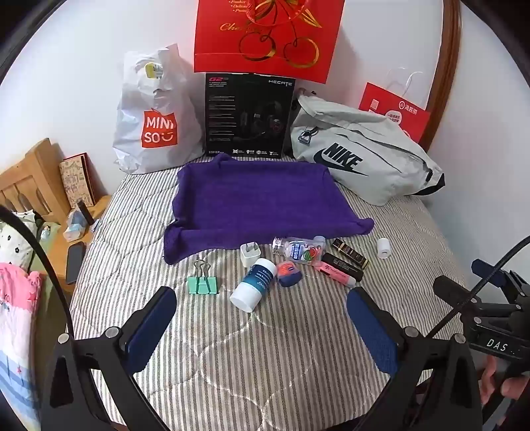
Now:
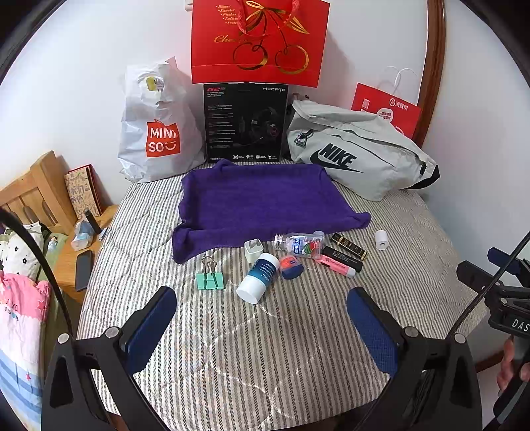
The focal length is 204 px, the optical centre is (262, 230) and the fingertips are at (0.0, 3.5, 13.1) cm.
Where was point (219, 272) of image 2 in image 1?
[212, 276]
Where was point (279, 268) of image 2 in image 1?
[276, 274]
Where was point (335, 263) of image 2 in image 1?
[335, 271]
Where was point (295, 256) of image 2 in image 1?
[294, 262]
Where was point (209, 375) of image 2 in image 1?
[199, 385]
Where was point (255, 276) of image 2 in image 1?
[250, 284]
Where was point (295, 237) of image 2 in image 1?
[295, 242]
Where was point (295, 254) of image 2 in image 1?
[294, 260]
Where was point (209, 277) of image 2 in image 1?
[202, 281]
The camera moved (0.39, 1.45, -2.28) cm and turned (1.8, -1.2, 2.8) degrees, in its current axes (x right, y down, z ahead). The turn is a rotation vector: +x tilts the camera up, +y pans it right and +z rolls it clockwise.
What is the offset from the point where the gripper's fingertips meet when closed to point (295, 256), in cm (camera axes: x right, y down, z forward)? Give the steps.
Match in image 1: (294, 262)
Lens distortion: small
Without the rotation = (294, 262) rotated by (-1.8, 1.2, -2.8) degrees = (300, 267)
Shift in y = 267 − 256 = 11 px
Pixels from centre = 267 − 230 = 37 px
Depth = (focal length × move down − pixels from centre × move ahead) ÷ shift = (204 × 1.45 − 37 × (-2.28)) ÷ 11 = (295.8 − (-84.36)) ÷ 11 = 380.16 ÷ 11 = 34.6 cm
Right of the camera ≈ 5.8 cm
Down from the camera ≈ 4.5 cm
Offset = (right, down, depth) − fingertips = (5.8, 4.5, 34.6) − (0.0, 3.5, 13.1) = (5.8, 1.0, 21.5) cm
Between the fingers? no
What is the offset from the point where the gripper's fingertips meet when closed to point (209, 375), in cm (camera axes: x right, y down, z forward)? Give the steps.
Match in image 1: (199, 385)
Lens distortion: too large to triangulate
Depth by eye ≈ 21.1 cm
Right of the camera ≈ -6.9 cm
Down from the camera ≈ 19.1 cm
Offset = (right, down, depth) − fingertips = (-6.9, 19.1, 21.1) − (0.0, 3.5, 13.1) = (-6.9, 15.6, 8.0) cm
Between the fingers? no
